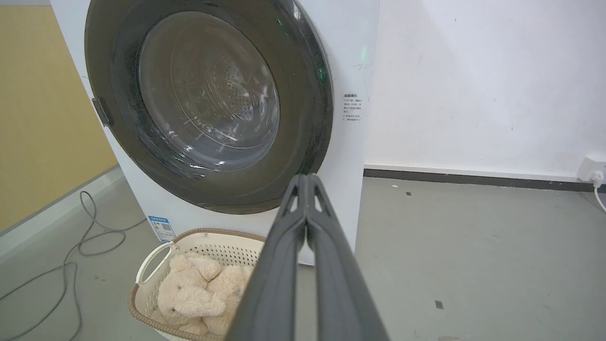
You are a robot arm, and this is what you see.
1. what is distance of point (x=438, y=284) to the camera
61.9 cm
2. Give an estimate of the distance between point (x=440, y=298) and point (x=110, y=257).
101.9 cm
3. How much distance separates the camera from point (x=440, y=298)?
58.9 cm
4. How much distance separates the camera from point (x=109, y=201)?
102.9 cm
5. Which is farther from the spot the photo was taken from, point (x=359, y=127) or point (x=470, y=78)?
point (x=470, y=78)
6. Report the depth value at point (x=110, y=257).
75.4 cm
